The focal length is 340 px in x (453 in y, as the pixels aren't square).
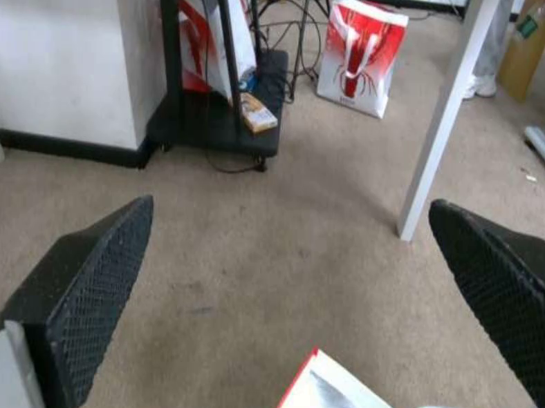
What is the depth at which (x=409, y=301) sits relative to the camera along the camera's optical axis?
2.654 ft

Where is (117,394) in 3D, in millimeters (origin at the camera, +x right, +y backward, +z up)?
(-280, -599, -258)

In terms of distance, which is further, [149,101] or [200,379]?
[149,101]

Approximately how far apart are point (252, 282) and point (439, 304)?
1.460 feet

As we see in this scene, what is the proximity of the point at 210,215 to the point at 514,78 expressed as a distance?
1614mm

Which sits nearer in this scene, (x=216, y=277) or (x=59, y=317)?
(x=59, y=317)

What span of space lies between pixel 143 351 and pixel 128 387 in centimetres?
5.9

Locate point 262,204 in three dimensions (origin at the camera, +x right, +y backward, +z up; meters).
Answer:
(-0.032, -0.970, 0.000)

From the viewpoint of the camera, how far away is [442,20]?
246.5cm

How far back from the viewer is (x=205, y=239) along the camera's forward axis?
0.860 m

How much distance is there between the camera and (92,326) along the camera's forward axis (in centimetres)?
7.9

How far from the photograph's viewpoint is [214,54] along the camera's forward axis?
1014 mm

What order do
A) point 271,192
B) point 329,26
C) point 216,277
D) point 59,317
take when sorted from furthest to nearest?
point 329,26, point 271,192, point 216,277, point 59,317

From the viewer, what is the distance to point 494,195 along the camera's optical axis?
1.125 meters

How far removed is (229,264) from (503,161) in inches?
42.67

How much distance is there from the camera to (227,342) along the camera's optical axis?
69.1cm

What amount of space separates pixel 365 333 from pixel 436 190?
1.782 feet

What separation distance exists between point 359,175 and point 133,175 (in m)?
0.714

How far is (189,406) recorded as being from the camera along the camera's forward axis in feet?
1.977

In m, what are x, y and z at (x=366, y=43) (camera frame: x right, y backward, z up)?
(0.352, -1.260, 0.454)

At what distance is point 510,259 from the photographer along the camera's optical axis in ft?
0.288

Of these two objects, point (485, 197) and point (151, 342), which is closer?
point (151, 342)

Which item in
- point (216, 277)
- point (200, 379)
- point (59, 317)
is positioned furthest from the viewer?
point (216, 277)
